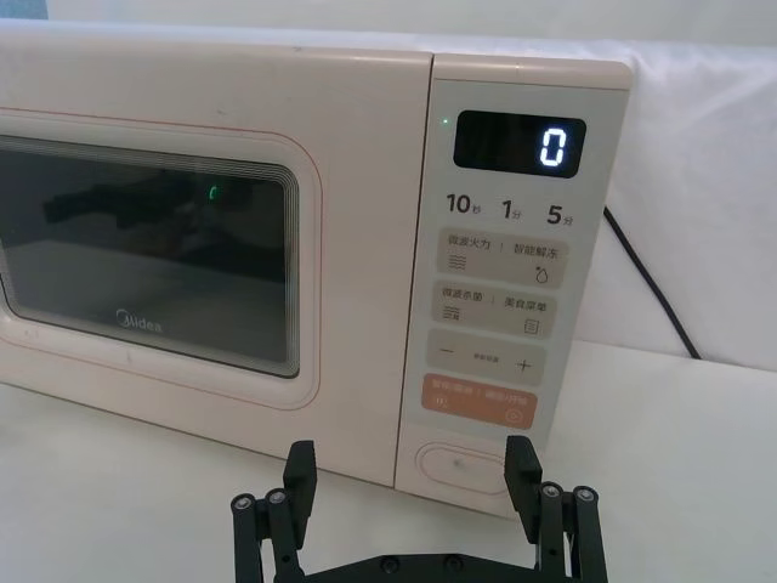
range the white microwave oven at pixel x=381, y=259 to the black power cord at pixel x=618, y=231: 34 cm.
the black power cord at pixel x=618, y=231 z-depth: 48 cm.
